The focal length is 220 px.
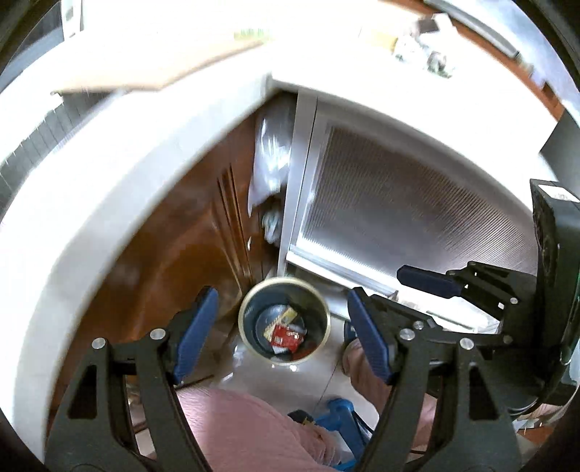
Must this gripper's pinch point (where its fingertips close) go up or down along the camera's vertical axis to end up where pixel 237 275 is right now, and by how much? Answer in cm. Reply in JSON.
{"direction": "down", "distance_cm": 6.6}

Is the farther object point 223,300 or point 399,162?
point 223,300

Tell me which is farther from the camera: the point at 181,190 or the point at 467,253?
the point at 467,253

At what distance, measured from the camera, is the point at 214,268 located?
312 millimetres

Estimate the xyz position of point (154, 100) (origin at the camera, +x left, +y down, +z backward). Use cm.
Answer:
(9.5, -9.1, -12.1)

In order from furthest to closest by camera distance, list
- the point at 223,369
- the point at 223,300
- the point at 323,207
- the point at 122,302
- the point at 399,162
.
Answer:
the point at 223,369 → the point at 223,300 → the point at 323,207 → the point at 399,162 → the point at 122,302

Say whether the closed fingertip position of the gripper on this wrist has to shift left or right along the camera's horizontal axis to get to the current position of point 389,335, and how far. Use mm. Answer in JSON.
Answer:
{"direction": "right", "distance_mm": 39}

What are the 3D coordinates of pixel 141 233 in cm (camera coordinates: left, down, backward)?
(10.7, 0.6, -14.1)

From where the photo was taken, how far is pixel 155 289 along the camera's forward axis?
18.7cm

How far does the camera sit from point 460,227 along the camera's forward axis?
0.644 ft

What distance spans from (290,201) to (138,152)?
0.221m

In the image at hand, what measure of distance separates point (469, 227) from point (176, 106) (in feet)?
0.991

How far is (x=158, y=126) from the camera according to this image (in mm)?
106

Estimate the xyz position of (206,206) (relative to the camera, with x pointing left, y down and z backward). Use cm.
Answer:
(8.2, -1.9, -21.9)

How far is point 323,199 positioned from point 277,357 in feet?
1.819

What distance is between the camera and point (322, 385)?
0.596 m

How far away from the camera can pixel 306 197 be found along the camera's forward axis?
0.288 m

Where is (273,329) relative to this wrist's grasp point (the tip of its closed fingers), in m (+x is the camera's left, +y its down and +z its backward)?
(0.039, 0.295, -0.518)

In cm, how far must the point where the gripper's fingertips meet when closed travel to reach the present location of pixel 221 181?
13.6

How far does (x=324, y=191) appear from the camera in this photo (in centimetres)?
26.8

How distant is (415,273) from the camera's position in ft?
0.463

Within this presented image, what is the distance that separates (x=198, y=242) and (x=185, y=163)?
0.410ft

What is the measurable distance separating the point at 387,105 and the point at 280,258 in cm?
36.2

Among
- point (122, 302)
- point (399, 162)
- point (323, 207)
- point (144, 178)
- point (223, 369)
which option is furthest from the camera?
point (223, 369)

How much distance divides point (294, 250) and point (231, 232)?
0.141 m

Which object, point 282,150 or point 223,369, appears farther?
point 223,369

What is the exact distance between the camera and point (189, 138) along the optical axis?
4.91 inches
